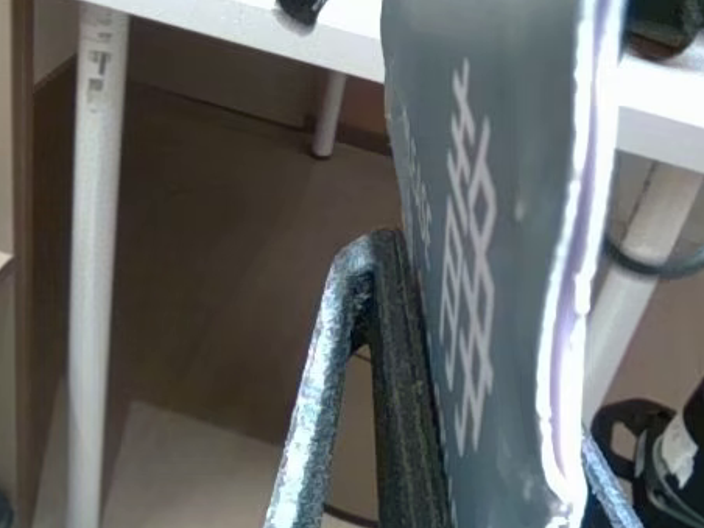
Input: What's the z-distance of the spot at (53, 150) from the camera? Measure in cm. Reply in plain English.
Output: The distance from the camera to the spot at (53, 150) is 99.0cm.
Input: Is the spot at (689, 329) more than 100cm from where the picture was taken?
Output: yes
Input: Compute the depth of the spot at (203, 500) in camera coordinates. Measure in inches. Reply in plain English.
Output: From the viewpoint of this photo, the spot at (203, 500) is 49.4in away.
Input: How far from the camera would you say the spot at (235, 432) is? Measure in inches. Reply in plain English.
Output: Relative to the camera, the spot at (235, 432) sits at a depth of 53.6in.
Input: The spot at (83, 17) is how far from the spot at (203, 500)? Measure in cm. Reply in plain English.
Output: Going straight from the spot at (203, 500) to the spot at (83, 17) covers 66.4cm.
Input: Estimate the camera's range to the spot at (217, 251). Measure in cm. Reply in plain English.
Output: The camera sees the spot at (217, 251) at a depth of 169.9cm.
